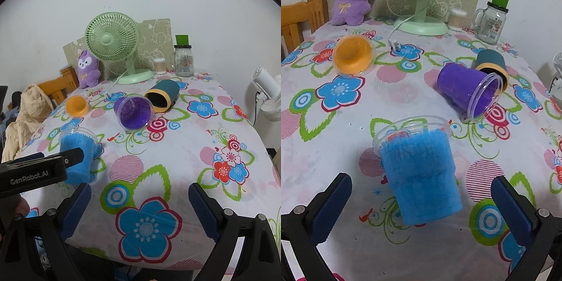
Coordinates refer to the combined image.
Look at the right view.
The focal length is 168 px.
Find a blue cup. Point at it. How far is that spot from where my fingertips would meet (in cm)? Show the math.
Where the fingertips would meet: at (419, 170), depth ≈ 13.1 cm
Blue cup: at (421, 173), depth ≈ 12.0 cm
Ahead = object depth - fingertip depth = 12.0 - 13.1 = -1.1 cm
Right of the fingertips ≈ 0.1 cm
Down from the fingertips ≈ 0.0 cm
Total distance = √(ahead² + right² + down²) = √((-1.1)² + 0.1² + 0.0²) = 1.1 cm
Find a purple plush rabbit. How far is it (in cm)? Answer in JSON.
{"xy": [353, 1], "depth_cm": 38.0}
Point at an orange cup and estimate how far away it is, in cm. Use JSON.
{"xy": [353, 53], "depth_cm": 28.3}
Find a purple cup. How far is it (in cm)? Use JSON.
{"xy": [467, 91], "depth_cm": 20.0}
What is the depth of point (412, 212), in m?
0.117
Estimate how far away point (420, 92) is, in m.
0.263
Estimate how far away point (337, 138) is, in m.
0.191
